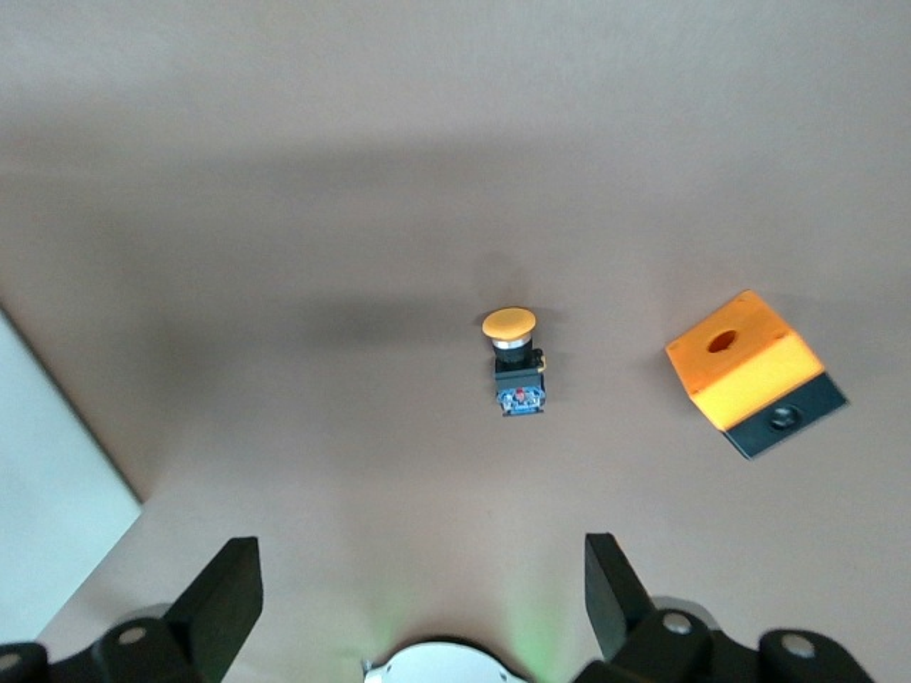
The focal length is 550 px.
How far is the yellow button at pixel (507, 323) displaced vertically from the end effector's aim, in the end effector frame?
Offset is 4.7 cm up.

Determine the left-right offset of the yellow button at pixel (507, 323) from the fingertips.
About 4.8 cm right, I think.

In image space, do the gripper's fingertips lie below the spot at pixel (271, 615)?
No.

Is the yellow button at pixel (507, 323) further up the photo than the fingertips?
Yes.

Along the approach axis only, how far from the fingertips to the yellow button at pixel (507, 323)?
23.5 cm or so.

